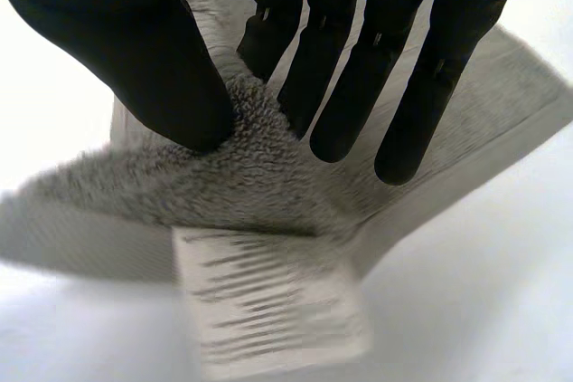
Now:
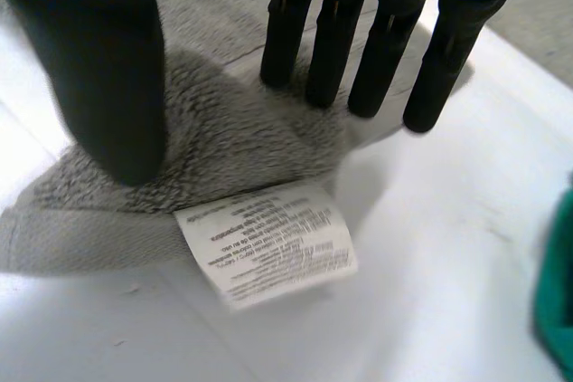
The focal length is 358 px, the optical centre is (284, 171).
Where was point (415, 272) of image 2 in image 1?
out of view
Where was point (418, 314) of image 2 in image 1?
out of view
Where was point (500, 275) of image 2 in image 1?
out of view
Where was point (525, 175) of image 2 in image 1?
out of view
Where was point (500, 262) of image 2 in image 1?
out of view
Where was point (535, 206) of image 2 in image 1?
out of view
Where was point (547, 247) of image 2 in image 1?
out of view
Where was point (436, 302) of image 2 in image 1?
out of view
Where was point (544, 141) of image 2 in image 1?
out of view
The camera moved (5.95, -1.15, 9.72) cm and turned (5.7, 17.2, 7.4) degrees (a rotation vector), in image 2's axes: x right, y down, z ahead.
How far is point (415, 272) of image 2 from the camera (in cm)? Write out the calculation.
Match in image 1: out of view, so can't triangulate
Depth ≈ 16.6 cm
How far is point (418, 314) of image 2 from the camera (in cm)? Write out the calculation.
Match in image 1: out of view, so can't triangulate
Depth ≈ 15.5 cm
